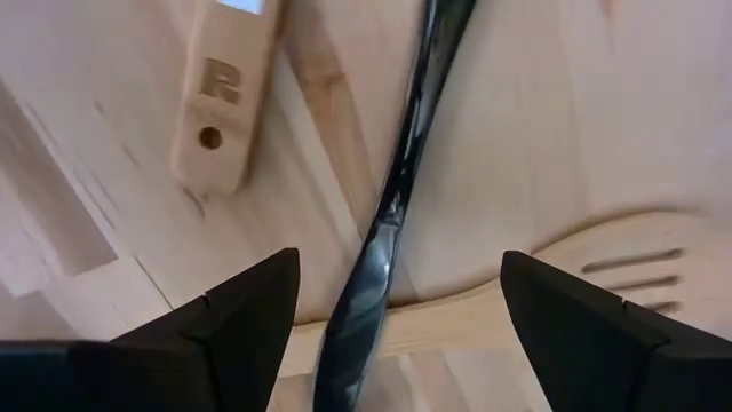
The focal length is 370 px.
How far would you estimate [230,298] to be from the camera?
74mm

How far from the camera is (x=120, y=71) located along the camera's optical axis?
120 millimetres

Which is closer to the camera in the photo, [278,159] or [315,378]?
[278,159]

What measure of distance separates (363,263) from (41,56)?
0.13 meters

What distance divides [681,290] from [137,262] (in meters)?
0.22

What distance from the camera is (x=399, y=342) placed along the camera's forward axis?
0.16 m

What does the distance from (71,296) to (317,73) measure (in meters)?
0.13

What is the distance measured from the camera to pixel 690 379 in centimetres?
5.1

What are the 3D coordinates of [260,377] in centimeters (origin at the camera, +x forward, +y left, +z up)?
(8.0, 2.3, -3.6)

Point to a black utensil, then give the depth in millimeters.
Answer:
[389,218], 139 millimeters

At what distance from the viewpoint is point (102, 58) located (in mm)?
119

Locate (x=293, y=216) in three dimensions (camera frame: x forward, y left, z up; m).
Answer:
(0.139, 0.028, -0.003)

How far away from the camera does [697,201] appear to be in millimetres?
150

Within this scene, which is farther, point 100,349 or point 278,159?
point 278,159

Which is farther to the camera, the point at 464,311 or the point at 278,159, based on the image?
the point at 464,311

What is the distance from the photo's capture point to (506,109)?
134 mm

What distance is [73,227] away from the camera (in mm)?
134
